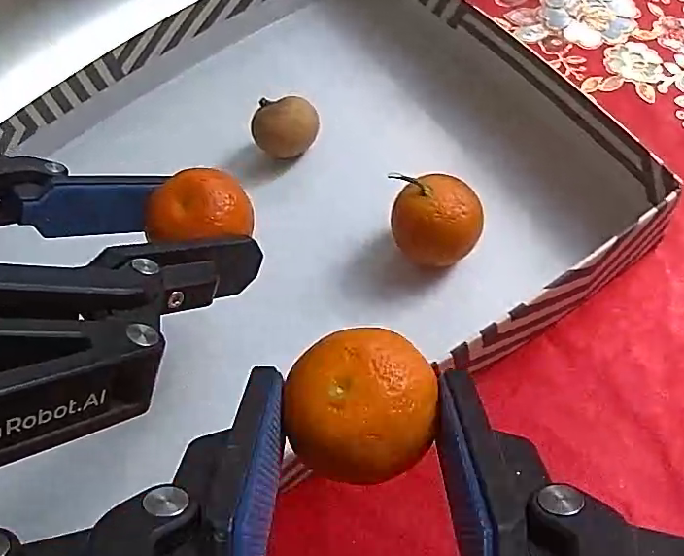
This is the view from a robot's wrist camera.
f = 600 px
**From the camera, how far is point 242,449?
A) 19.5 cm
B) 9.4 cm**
B) 9.4 cm

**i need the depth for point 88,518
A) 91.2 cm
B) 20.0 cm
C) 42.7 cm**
B) 20.0 cm

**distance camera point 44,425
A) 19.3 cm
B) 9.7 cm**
B) 9.7 cm

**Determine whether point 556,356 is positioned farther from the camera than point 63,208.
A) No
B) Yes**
B) Yes

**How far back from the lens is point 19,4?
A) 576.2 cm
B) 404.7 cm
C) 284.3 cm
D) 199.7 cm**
D) 199.7 cm

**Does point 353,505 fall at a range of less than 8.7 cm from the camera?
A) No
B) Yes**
A) No

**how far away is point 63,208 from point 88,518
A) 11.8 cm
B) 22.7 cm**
A) 11.8 cm

